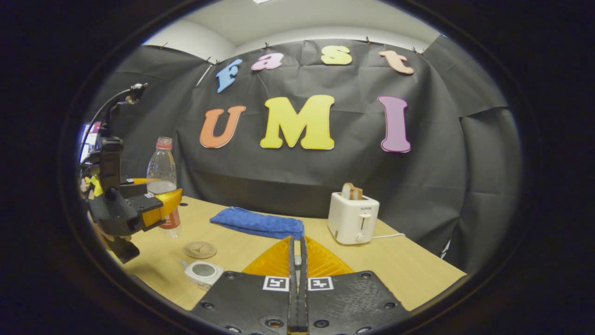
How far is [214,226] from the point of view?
17.93 inches

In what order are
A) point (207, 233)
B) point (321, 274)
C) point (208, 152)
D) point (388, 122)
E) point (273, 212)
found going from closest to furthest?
point (321, 274), point (207, 233), point (388, 122), point (273, 212), point (208, 152)

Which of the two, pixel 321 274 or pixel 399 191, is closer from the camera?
pixel 321 274

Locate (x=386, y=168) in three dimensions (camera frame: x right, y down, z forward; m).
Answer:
(0.378, -0.010, 0.564)

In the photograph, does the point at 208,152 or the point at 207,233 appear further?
the point at 208,152

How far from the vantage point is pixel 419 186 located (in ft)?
1.67

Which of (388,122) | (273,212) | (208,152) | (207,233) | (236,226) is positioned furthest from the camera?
(208,152)

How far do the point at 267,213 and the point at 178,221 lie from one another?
51.8 centimetres

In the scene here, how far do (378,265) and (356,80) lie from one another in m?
0.92

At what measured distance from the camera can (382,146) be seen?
556mm

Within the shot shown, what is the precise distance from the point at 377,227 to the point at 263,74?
45.79 inches

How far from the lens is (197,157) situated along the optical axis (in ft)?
2.49

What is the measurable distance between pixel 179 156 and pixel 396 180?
130.0cm

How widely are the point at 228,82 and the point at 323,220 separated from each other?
4.009 feet

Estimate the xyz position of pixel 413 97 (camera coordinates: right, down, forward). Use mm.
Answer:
(591, -427, 496)

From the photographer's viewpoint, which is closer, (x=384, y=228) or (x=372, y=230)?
(x=372, y=230)

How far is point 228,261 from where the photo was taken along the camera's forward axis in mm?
266

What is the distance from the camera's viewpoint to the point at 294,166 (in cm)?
66.0

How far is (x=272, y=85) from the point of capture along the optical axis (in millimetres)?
739

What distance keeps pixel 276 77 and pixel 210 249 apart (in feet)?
3.30

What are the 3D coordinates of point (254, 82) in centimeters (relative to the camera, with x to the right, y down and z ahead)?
(-29.5, -65.7, 77.8)

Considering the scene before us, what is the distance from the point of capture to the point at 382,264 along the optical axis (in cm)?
26.2

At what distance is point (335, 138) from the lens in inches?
24.71
